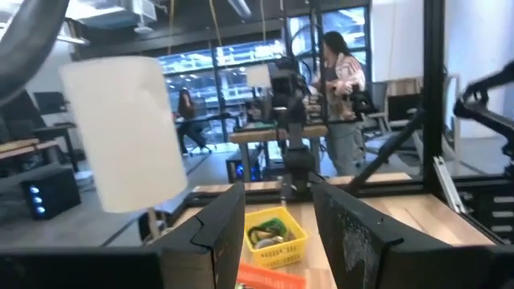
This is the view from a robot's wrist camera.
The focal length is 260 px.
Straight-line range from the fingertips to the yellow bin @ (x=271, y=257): 43.6cm.
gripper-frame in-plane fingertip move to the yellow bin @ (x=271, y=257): Right 1.4cm / down 31.6cm.
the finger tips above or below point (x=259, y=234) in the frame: Above.
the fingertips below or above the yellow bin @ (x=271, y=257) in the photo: Above.
